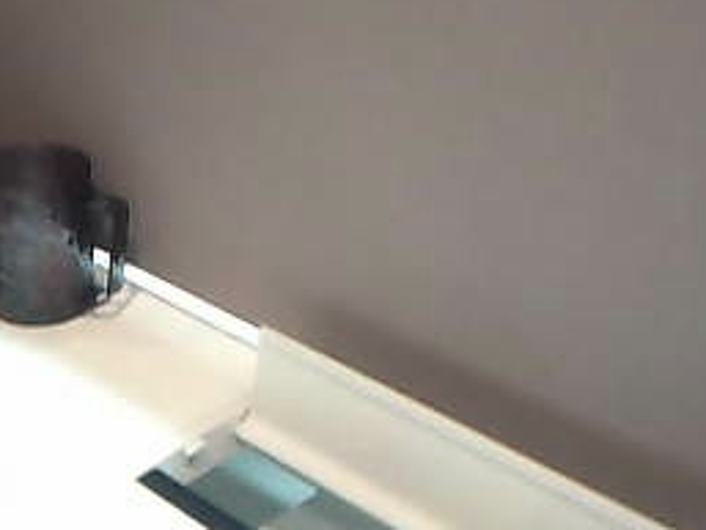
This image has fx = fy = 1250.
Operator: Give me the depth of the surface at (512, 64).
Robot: Its depth is about 21.9 in.
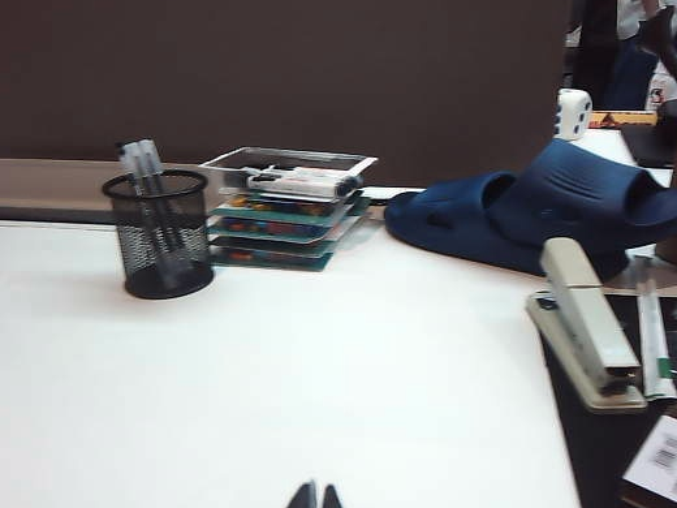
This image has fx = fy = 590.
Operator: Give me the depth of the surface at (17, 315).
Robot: Its depth is about 21.0 in.
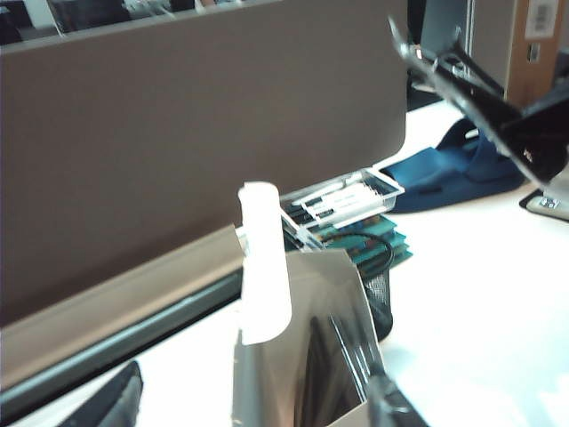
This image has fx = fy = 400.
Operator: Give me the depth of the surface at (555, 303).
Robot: Its depth is about 17.9 in.
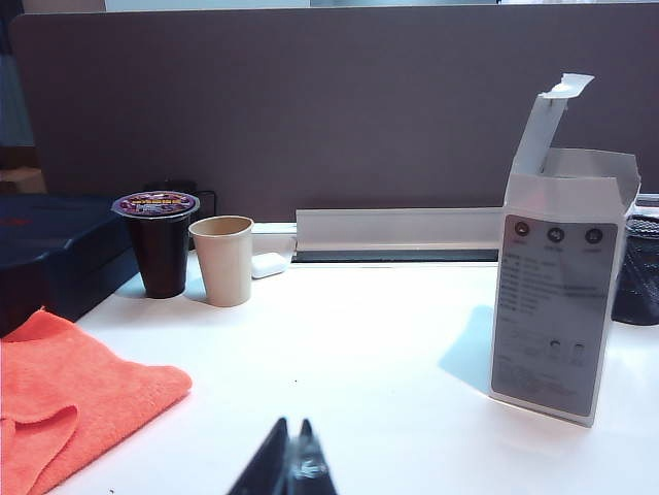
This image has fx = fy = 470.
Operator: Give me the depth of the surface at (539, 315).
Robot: Its depth is about 13.6 in.
